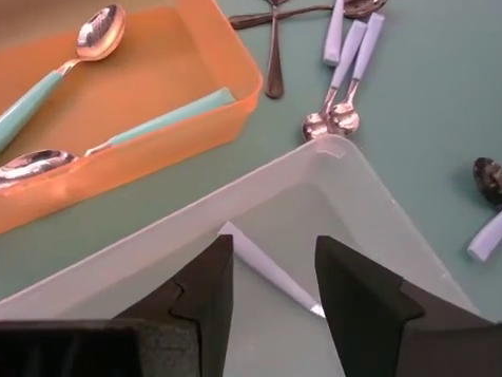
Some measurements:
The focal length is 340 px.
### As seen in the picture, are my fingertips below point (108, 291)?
No

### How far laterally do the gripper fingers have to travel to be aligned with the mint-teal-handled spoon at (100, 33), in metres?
Left: 0.139 metres

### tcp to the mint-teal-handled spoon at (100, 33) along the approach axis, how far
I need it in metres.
0.233 metres

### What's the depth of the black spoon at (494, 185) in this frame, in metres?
0.283 metres

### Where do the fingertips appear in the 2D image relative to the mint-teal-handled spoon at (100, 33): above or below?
Below

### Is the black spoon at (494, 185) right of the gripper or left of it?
Right

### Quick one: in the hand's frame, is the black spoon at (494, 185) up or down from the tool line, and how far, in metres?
Down: 0.038 metres

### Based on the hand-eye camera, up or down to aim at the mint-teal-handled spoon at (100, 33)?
Up

